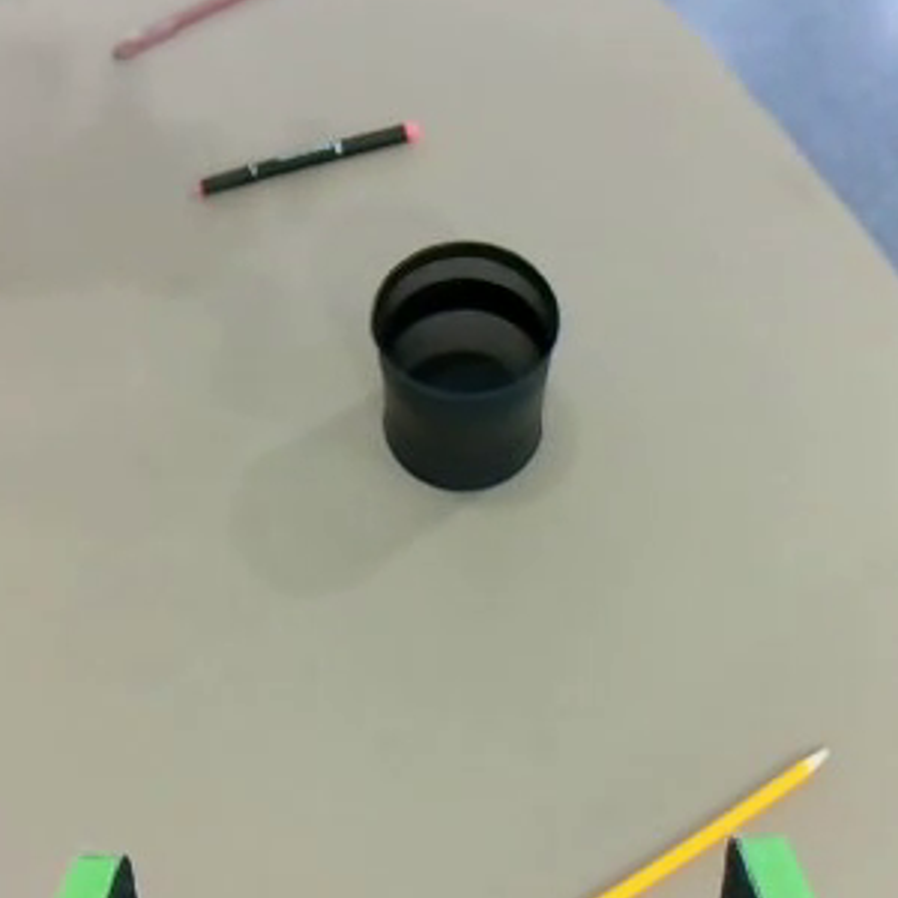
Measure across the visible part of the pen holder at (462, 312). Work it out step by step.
True size ~ 11.9 cm
Edge pixels: (465, 243), (465, 489)
Apparent size = 489 - 243 = 246 px
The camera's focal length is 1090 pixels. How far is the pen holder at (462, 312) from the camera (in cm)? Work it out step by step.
Distance = focal length * true size / apparent size = 1090 * 11.9 / 246 = 52.7 cm
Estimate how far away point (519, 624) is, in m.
0.520
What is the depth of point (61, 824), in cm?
49.2
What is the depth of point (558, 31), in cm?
65.9
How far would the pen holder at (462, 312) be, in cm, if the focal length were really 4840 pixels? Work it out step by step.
Distance = focal length * true size / apparent size = 4840 * 11.9 / 246 = 234.1 cm
